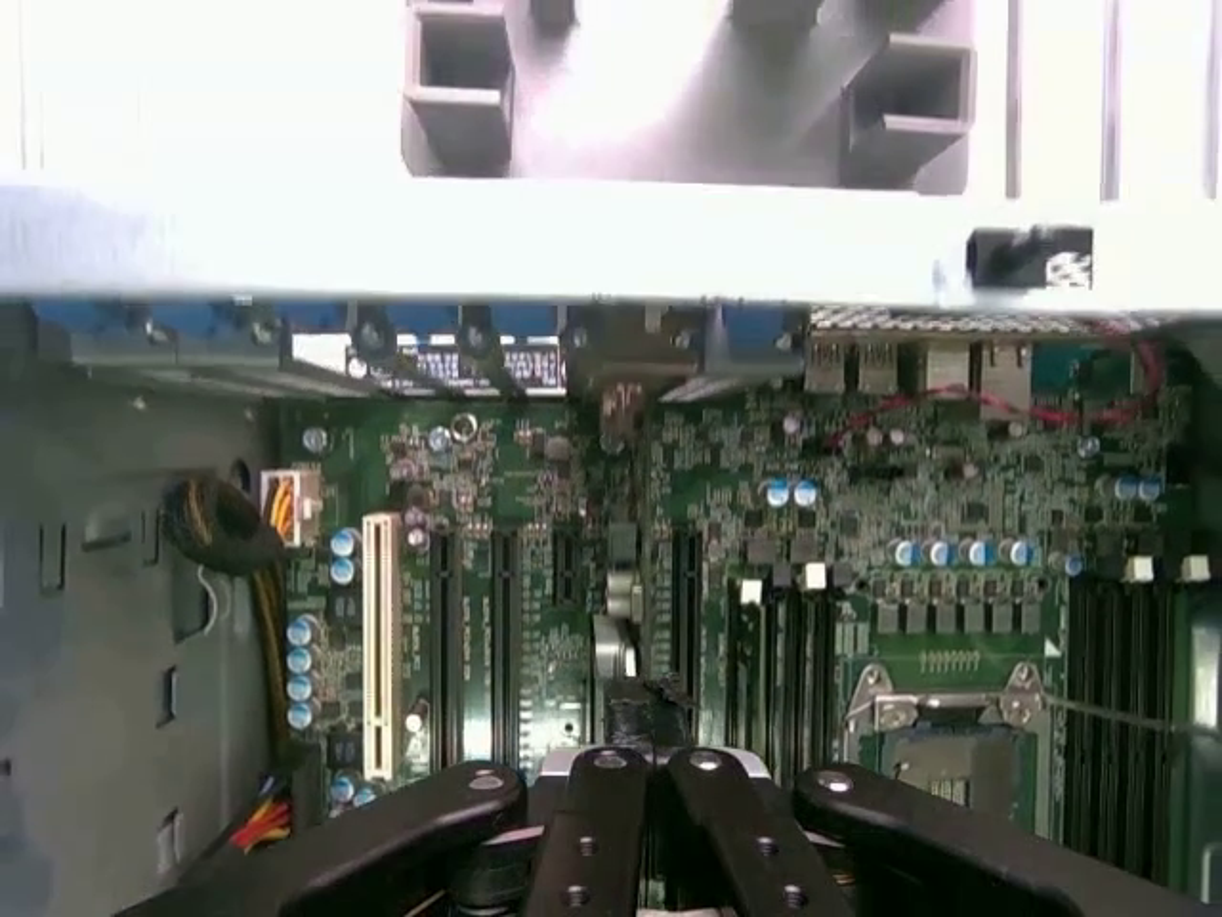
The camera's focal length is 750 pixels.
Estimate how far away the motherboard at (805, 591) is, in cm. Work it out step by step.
Real span ≈ 28.1 cm
Opposite edges: (289, 591), (1096, 591)
Span in pixels = 1096 - 289 = 807 px
Depth = focal length × real span / span in pixels = 750 × 28.1 / 807 = 26.1 cm
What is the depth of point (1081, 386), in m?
0.26
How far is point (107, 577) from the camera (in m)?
0.17
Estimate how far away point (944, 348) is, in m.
0.23
